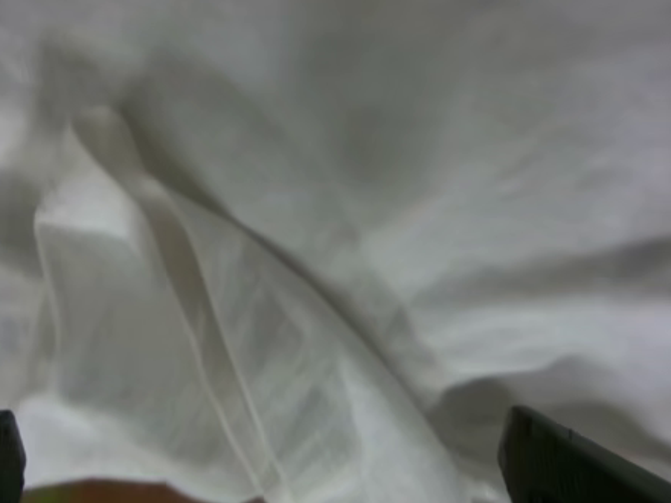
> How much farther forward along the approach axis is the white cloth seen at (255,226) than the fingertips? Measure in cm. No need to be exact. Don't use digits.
four centimetres
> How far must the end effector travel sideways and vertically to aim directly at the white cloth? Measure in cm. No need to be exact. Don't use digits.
zero centimetres to the left, then three centimetres up
